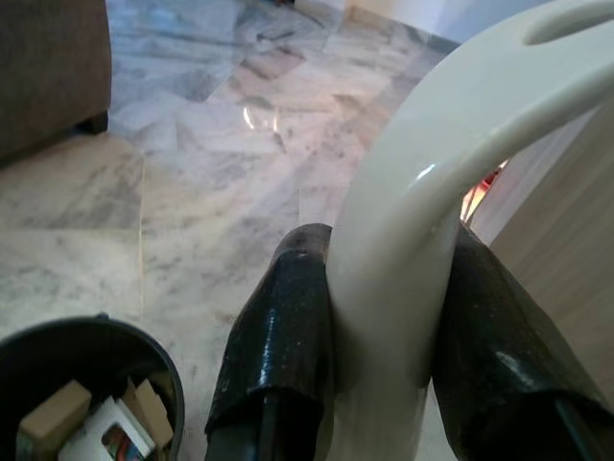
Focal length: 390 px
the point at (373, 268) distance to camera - 59 millimeters
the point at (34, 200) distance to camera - 997 millimeters
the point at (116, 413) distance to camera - 610 millimeters
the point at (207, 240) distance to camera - 1013 millimeters
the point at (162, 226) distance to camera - 1017 millimeters
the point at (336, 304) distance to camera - 65 millimeters
